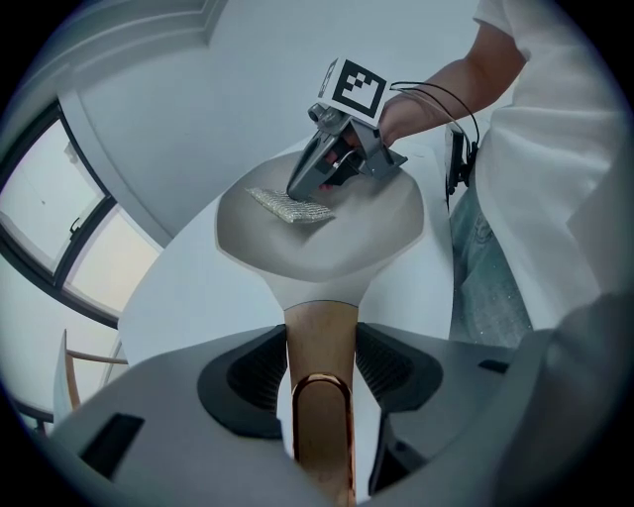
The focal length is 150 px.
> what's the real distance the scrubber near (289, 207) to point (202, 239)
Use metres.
0.271 metres
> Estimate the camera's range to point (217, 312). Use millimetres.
204 millimetres
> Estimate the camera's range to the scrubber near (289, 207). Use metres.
0.183 metres
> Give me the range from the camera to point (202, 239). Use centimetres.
30.4 centimetres
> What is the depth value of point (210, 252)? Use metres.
0.277 metres
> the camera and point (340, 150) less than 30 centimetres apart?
yes
